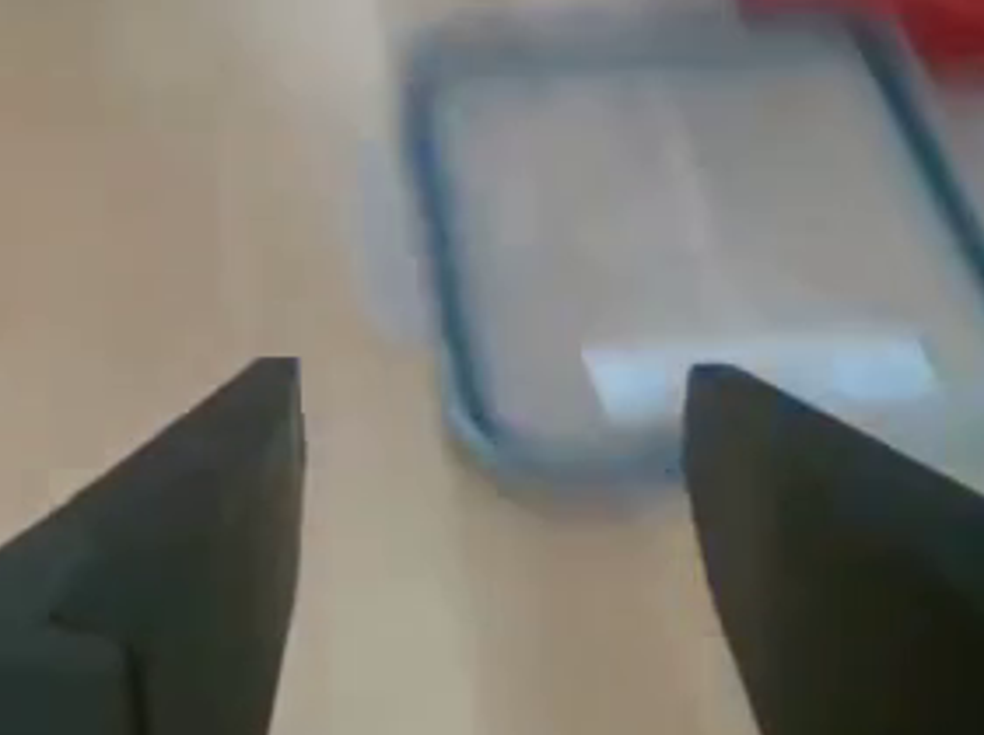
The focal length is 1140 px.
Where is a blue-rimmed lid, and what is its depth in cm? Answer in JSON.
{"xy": [691, 204], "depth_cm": 35.5}
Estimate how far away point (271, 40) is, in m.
0.406
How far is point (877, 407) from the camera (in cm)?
30.6
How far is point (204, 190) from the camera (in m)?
0.361
